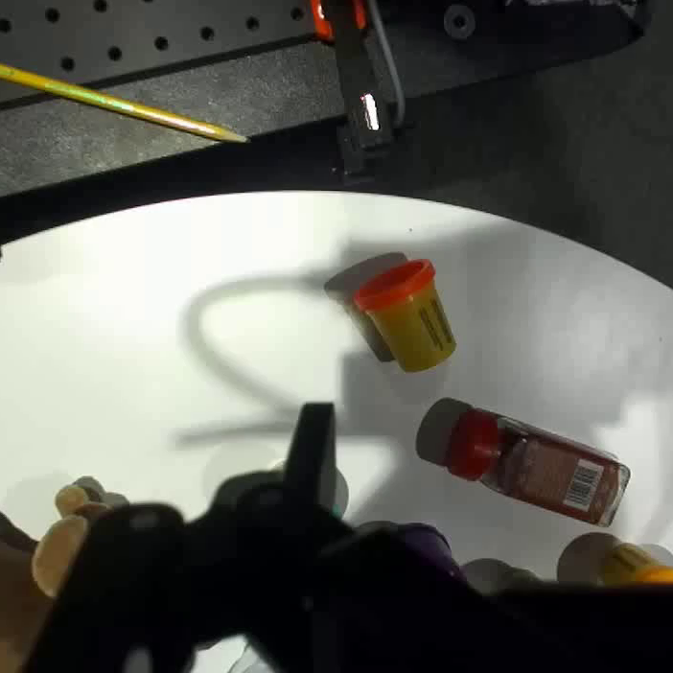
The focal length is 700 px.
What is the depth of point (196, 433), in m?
0.44
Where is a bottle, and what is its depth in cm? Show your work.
Location: (528, 463)
Opposite edges: (450, 436), (620, 497)
Apparent size = √((620 - 450)² + (497 - 436)²) = 181 px
Actual size ≈ 11.4 cm
Depth = focal length · actual size / apparent size = 700 · 11.4 / 181 = 44.1 cm
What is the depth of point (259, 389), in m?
0.44
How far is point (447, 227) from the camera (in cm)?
43.9
